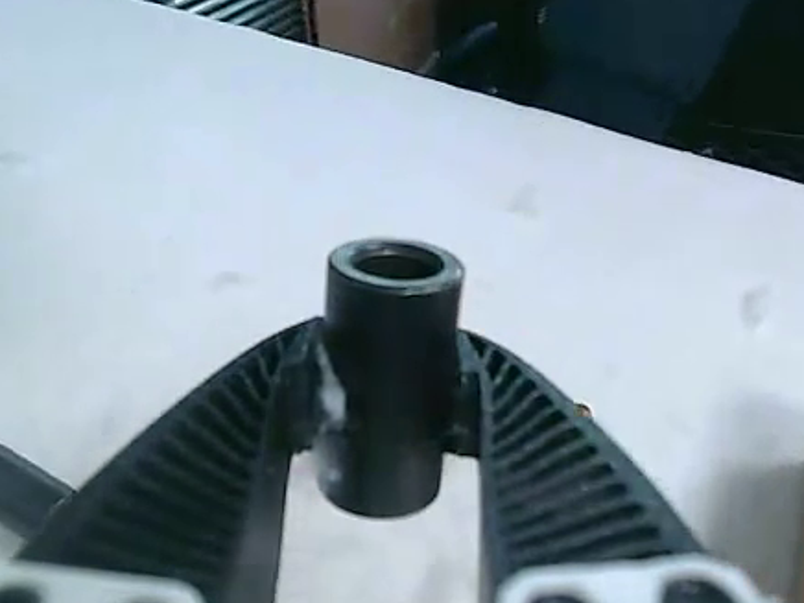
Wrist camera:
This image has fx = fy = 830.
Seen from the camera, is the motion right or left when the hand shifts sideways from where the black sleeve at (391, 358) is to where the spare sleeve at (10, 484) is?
left
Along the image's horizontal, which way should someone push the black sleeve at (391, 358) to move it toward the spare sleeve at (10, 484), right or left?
left
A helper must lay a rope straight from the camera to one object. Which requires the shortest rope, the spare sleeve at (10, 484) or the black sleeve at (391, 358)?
the black sleeve
